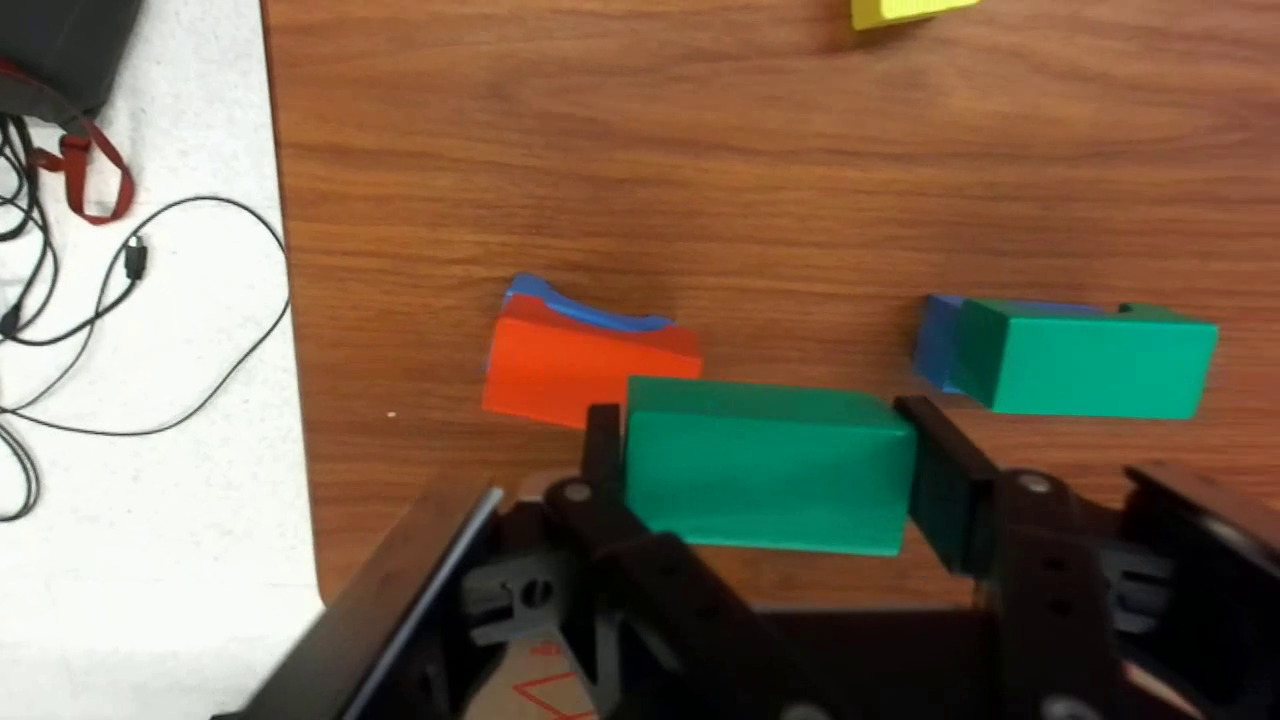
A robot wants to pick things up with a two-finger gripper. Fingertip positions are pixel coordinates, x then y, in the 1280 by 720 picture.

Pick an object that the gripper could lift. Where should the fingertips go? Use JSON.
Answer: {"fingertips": [[1023, 432], [1087, 239]]}

